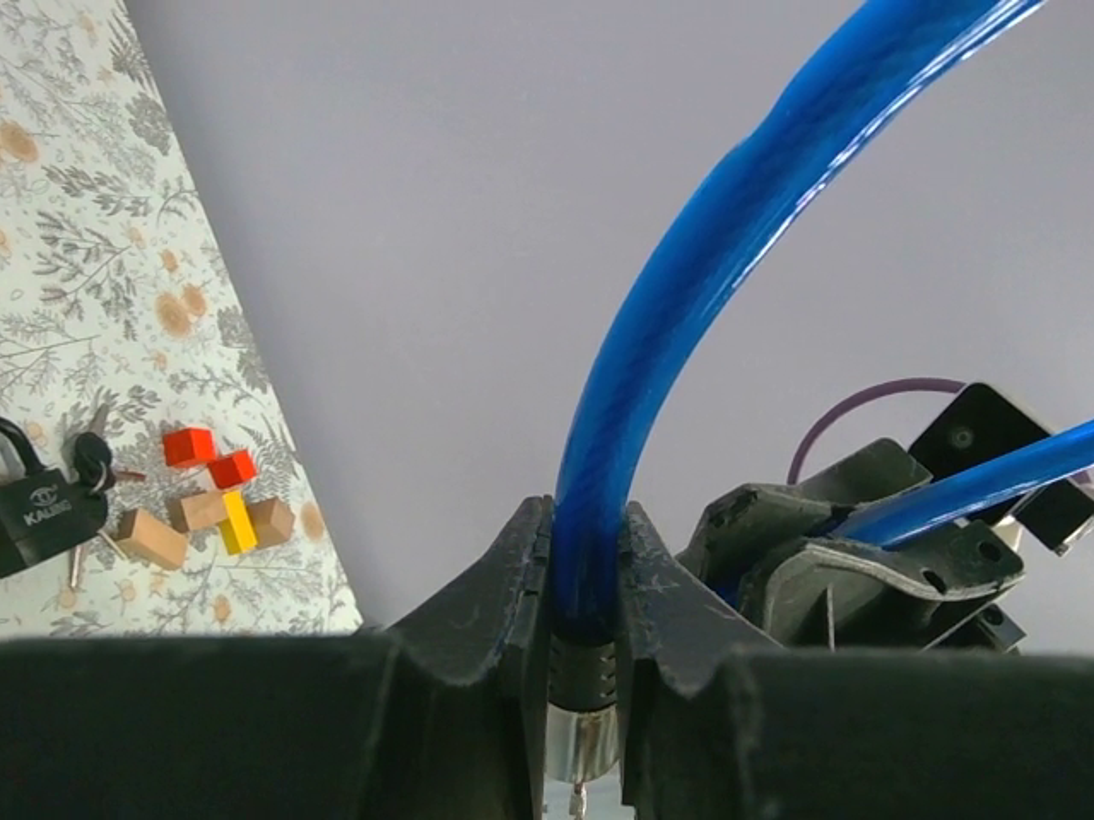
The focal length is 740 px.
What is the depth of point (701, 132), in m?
0.701
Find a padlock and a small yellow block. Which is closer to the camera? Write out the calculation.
Padlock: at (31, 521), depth ≈ 40.5 cm
Small yellow block: at (238, 533), depth ≈ 60.1 cm
Compare the depths: 40.5 < 60.1
Answer: padlock
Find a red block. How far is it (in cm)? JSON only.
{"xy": [233, 470], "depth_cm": 60.6}
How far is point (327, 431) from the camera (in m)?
0.781
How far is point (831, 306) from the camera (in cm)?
71.7
